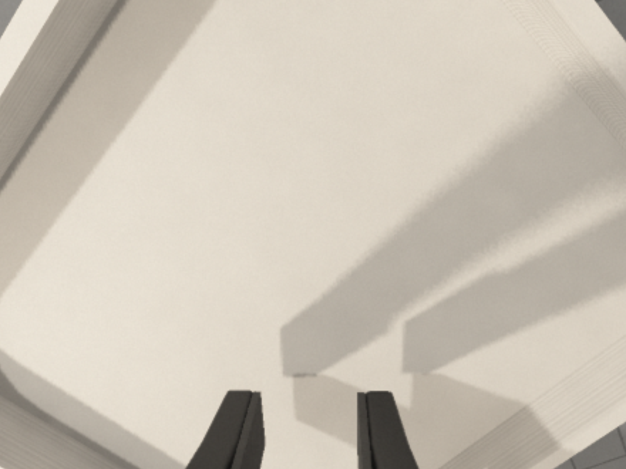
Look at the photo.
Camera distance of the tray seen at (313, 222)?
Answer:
Around 12.3 cm
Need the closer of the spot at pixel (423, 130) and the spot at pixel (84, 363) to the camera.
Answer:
The spot at pixel (423, 130)
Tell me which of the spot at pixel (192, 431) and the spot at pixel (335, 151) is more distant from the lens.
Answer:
The spot at pixel (192, 431)
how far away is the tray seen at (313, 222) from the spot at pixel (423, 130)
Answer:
Around 4.3 cm
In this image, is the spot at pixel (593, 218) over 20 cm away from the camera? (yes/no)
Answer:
No
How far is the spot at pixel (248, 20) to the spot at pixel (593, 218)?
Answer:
Around 11.8 cm
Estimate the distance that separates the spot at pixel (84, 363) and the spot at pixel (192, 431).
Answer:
Around 4.8 cm
